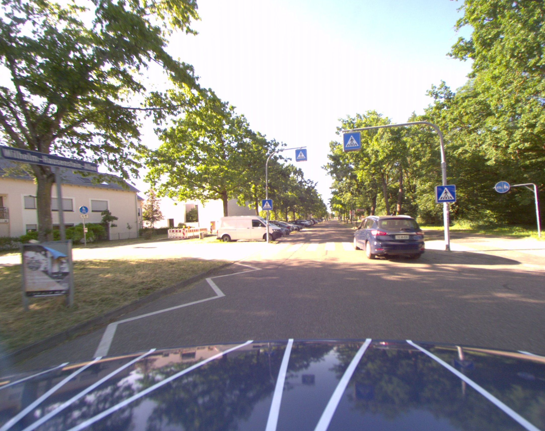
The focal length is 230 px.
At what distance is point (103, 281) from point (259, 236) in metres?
11.6

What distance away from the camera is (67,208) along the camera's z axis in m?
28.4

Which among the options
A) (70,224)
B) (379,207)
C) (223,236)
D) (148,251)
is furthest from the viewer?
(379,207)

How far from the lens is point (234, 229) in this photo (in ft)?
60.0

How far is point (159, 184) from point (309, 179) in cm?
5079

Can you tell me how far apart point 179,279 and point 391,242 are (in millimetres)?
6346

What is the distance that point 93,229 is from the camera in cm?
2782

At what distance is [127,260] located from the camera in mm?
11851

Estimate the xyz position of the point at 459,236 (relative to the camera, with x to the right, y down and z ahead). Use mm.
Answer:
(12950, 1442, 14720)

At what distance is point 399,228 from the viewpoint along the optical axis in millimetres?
7475

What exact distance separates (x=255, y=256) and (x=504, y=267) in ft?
31.7

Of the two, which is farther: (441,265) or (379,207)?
(379,207)

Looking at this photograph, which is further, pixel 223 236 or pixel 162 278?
pixel 223 236

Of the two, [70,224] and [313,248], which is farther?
[70,224]

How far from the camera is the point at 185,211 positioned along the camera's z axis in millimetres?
55445

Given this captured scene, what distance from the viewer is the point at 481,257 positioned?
836 centimetres

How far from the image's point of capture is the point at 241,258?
35.8 feet

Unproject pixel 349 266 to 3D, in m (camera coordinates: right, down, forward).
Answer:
(2.71, 1.80, 7.79)

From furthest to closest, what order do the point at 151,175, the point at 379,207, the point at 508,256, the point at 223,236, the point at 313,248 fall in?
the point at 379,207, the point at 151,175, the point at 223,236, the point at 313,248, the point at 508,256

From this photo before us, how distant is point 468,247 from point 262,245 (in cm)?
1183

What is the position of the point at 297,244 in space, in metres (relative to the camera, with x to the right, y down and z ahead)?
(1.77, 2.02, 15.67)

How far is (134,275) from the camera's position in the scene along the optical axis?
7.29 meters

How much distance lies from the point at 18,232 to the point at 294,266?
30257 mm
